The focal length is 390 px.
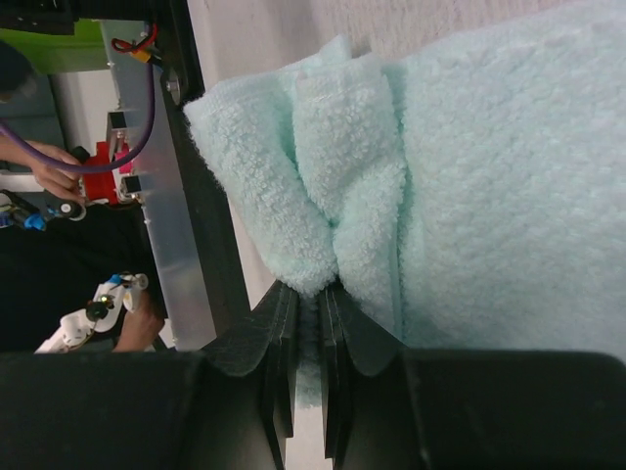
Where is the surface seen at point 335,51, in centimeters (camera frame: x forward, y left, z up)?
(12.7, -0.8, 6.0)

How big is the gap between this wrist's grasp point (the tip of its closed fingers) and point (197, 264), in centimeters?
30.5

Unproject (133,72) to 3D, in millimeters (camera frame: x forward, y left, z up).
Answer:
(543, 252, 228)

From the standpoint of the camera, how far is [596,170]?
0.249 feet

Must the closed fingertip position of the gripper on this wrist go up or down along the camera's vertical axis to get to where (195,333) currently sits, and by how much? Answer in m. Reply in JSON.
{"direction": "down", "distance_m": 0.122}

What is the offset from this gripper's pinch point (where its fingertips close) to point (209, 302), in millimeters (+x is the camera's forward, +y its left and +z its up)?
(263, 105, -54)

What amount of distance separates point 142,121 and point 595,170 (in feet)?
1.932

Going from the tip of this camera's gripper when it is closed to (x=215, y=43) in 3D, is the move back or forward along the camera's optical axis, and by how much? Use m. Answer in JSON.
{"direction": "forward", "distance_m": 0.090}

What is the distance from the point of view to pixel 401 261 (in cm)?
12.1

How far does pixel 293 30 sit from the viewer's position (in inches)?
6.29

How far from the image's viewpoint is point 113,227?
1.004 meters

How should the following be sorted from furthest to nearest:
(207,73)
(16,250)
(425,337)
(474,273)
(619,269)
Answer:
(16,250), (207,73), (425,337), (474,273), (619,269)

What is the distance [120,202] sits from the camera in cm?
93.9

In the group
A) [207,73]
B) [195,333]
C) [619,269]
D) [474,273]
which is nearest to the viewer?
[619,269]

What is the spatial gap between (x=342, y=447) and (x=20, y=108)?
234.2 cm

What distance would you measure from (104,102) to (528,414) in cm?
230.3

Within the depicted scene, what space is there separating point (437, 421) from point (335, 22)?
0.456 ft

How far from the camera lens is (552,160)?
8.1 cm

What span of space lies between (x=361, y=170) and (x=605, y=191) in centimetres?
5.9

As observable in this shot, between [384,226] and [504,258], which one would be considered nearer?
[504,258]

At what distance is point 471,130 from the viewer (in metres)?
0.091

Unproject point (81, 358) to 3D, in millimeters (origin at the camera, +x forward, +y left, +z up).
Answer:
(33, 20, -11)

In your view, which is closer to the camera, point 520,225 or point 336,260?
point 520,225

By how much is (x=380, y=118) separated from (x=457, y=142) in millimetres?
22

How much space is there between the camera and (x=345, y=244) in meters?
0.119

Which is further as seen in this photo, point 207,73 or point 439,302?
point 207,73

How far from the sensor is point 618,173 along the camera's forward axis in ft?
0.239
